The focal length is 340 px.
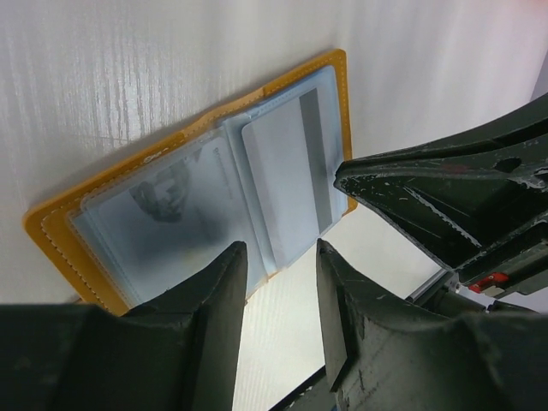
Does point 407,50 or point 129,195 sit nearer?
point 129,195

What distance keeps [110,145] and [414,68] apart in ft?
0.707

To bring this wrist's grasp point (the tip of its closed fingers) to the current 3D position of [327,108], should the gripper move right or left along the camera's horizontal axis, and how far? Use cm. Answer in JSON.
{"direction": "right", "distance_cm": 2.5}

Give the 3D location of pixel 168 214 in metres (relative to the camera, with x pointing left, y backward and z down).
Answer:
(0.042, -0.128, 0.003)

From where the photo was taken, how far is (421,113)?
0.271 m

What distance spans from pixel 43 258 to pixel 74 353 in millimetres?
91

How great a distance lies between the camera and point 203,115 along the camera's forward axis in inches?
5.15

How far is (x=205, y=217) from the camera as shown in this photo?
0.142 metres

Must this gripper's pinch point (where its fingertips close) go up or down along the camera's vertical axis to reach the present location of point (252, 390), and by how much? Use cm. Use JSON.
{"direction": "down", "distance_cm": 10.6}

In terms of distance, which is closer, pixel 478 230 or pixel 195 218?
pixel 195 218

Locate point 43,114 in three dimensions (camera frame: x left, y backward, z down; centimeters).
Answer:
(6.7, -9.4, -2.6)

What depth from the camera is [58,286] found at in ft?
0.368

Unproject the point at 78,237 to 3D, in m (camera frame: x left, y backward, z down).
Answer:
(0.065, -0.108, 0.010)

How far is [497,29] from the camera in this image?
337 millimetres

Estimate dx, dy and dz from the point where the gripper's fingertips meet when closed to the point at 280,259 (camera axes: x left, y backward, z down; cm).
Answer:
(0.0, -3.8, 1.0)

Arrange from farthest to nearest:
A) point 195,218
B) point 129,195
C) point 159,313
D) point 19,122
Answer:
point 195,218
point 129,195
point 19,122
point 159,313

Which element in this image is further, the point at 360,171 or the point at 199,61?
the point at 360,171

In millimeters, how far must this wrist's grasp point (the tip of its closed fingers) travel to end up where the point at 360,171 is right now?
62

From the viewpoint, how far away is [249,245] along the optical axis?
0.545ft

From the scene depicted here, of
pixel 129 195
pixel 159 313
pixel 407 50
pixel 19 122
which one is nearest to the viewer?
pixel 159 313

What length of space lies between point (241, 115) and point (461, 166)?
3.96 inches

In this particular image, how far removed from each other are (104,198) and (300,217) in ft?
0.344

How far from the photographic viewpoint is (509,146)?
0.143m

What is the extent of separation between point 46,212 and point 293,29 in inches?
4.78

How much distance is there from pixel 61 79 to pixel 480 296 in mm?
536

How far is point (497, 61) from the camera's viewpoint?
370 millimetres

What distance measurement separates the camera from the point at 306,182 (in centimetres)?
18.1
